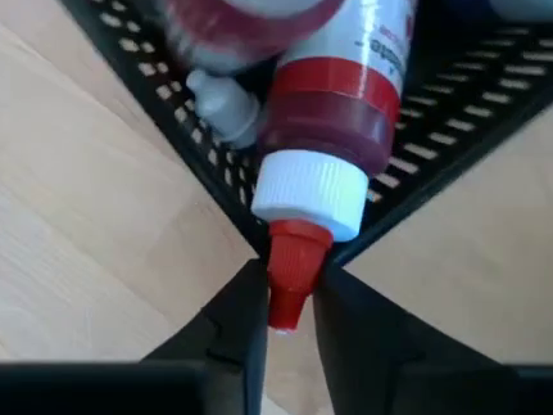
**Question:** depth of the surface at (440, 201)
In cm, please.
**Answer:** 16.2 centimeters

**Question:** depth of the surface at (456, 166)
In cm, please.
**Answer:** 11.6 centimeters

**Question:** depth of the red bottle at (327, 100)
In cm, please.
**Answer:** 9.6 centimeters

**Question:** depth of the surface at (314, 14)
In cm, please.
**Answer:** 9.0 centimeters

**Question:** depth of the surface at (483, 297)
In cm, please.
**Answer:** 16.3 centimeters

